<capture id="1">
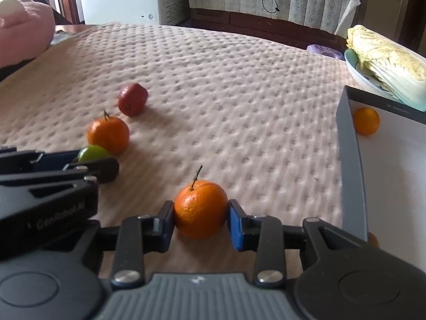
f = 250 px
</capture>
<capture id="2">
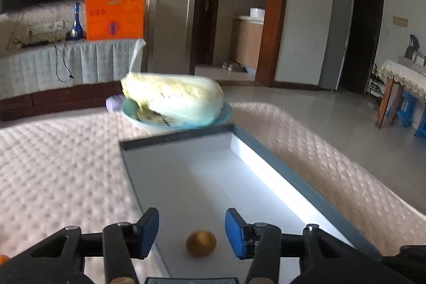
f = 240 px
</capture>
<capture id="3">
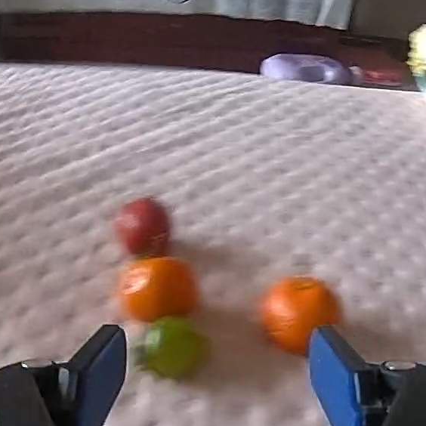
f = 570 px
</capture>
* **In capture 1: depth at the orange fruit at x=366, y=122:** 22.0 cm
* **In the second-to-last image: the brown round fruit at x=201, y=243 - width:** 2.8 cm
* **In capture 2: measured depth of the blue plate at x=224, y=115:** 41.1 cm
